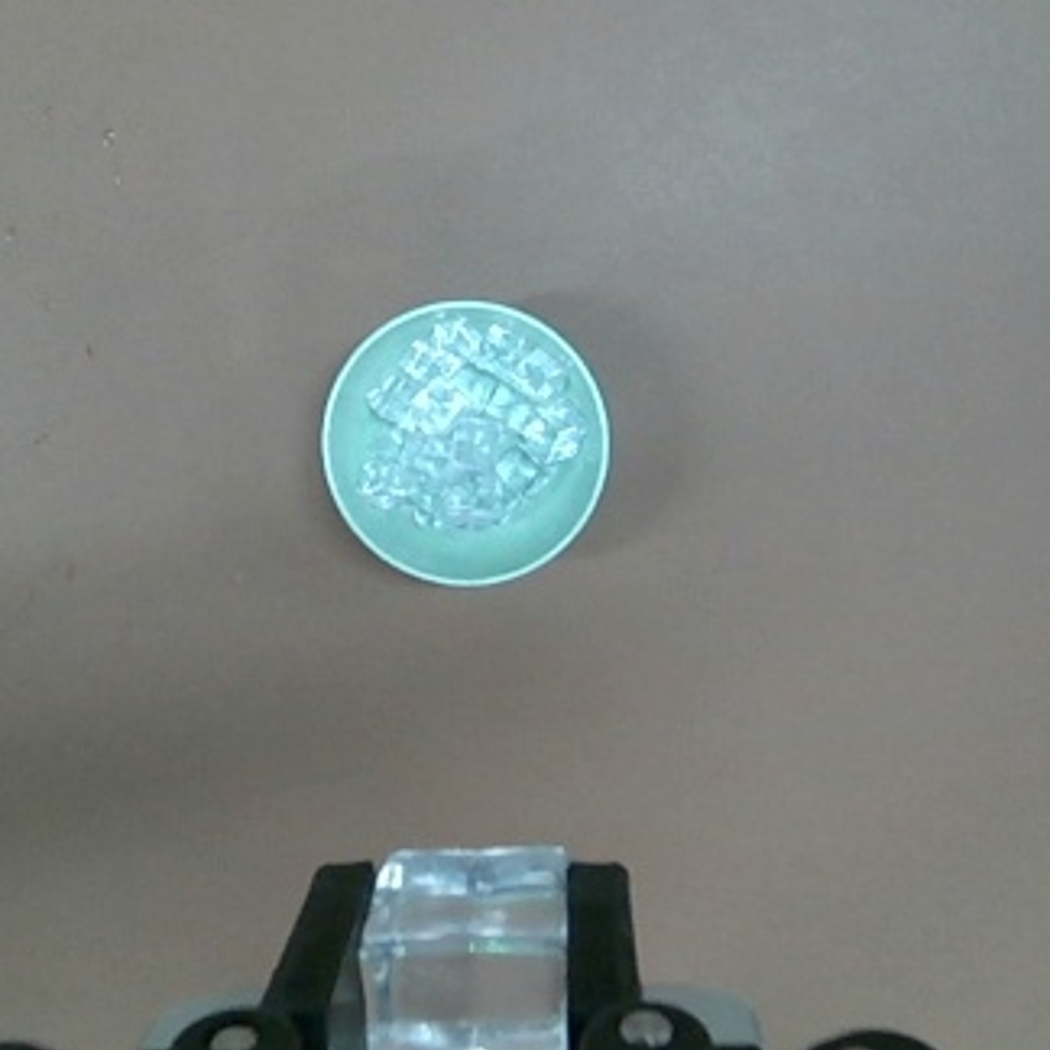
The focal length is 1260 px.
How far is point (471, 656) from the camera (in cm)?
65.3
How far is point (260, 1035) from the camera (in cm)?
11.7
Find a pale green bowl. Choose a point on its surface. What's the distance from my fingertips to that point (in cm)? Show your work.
Where the fingertips would meet: at (469, 931), depth ≈ 16.4 cm
Pale green bowl: at (461, 559), depth ≈ 61.2 cm
Ahead = object depth − fingertip depth = 61.2 − 16.4 = 44.8 cm
Right of the fingertips ≈ -3.3 cm
Down from the fingertips ≈ -1.9 cm
Straight-line distance = √(ahead² + right² + down²) = √(44.8² + (-3.3)² + (-1.9)²) = 45.0 cm
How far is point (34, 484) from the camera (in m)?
0.64
